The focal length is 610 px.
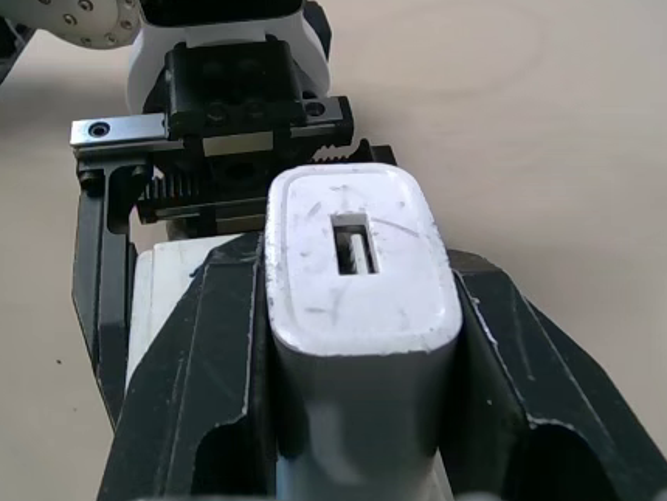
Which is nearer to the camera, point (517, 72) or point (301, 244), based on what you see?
point (301, 244)

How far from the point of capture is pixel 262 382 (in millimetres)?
63

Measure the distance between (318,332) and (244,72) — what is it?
4.21 inches

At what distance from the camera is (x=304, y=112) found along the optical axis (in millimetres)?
153

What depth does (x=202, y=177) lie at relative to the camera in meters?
0.160

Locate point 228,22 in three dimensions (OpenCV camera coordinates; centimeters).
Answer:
(-2.7, -5.9, 15.3)

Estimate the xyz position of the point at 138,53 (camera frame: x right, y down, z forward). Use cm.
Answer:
(-5.8, -5.8, 17.4)

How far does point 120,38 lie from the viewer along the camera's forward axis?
239 millimetres

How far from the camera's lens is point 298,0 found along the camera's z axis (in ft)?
0.490

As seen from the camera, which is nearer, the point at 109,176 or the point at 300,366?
the point at 300,366

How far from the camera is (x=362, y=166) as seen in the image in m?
0.090

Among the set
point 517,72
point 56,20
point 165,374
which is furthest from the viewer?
point 517,72

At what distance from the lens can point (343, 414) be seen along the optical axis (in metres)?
0.074

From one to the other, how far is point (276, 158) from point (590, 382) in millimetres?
107

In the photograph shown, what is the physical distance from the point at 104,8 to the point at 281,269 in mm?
197

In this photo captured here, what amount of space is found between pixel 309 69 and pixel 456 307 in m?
0.129

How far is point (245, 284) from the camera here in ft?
0.252

